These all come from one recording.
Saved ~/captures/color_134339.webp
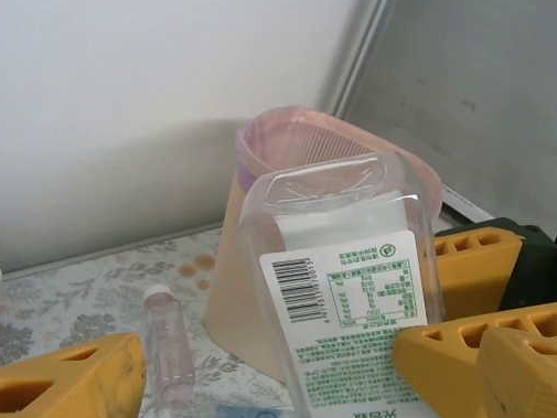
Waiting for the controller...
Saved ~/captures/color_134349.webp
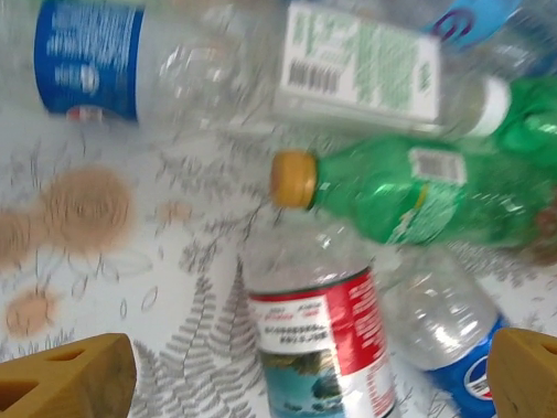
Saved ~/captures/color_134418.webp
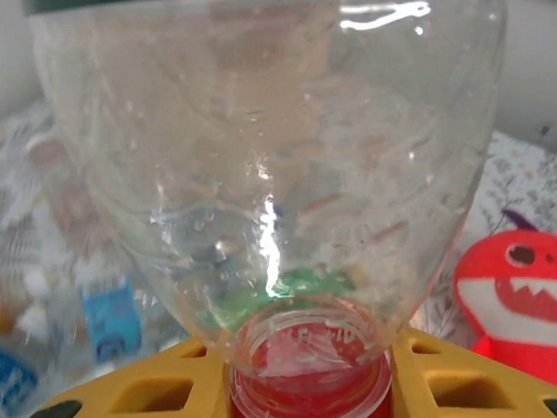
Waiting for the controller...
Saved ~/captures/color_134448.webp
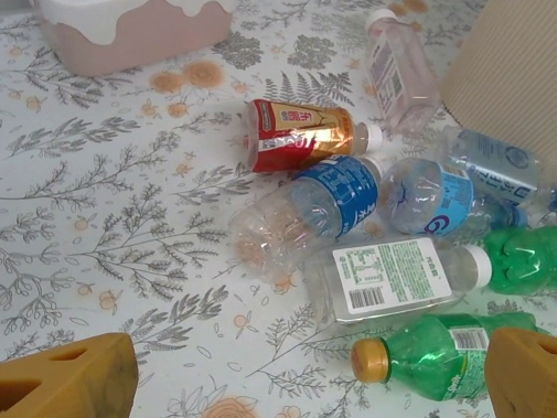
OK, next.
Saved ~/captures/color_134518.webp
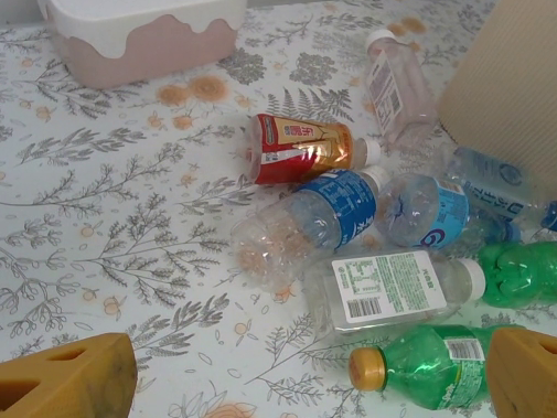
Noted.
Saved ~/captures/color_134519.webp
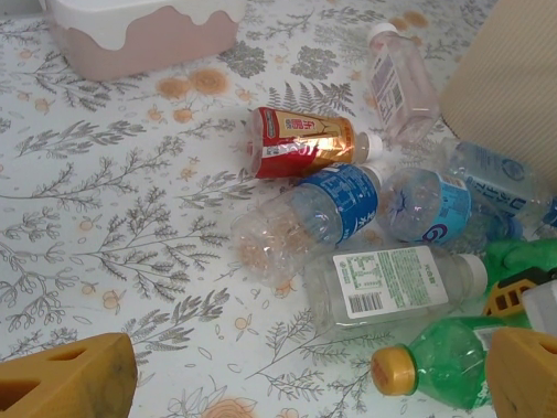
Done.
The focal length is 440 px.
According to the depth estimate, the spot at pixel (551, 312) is 0.233 m from the camera.
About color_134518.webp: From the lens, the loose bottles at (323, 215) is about 0.357 m away.
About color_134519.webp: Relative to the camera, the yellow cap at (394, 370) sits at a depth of 0.291 m.
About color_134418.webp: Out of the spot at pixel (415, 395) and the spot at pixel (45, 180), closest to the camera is the spot at pixel (415, 395).
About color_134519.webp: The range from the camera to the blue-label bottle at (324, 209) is 0.355 m.
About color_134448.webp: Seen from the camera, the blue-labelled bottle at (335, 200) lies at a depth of 0.346 m.
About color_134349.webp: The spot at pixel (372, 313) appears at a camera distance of 0.195 m.
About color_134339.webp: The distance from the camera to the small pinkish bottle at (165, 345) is 0.522 m.
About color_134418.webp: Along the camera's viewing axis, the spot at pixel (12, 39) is 0.624 m out.
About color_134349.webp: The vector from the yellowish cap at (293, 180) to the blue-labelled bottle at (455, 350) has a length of 0.117 m.
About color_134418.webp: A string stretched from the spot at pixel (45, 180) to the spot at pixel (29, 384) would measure 0.202 m.
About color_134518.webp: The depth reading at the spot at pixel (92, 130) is 0.417 m.
